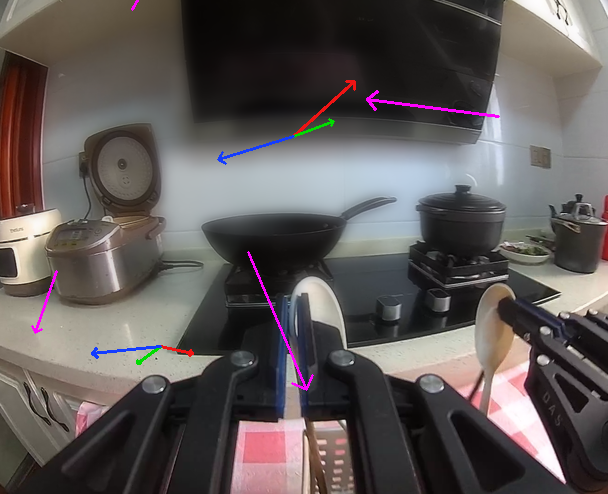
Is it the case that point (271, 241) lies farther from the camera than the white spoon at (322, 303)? Yes.
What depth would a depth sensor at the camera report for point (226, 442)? ~5.2 cm.
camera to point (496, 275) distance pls ~59.1 cm.
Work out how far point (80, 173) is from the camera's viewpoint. ~76.7 cm.
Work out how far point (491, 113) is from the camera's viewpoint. ~87.5 cm.
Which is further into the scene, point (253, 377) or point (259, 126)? Point (259, 126).
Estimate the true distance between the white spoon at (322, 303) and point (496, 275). ~64.6 cm.
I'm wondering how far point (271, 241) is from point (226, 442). ~43.1 cm.
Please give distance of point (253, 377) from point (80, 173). ~108.2 cm.
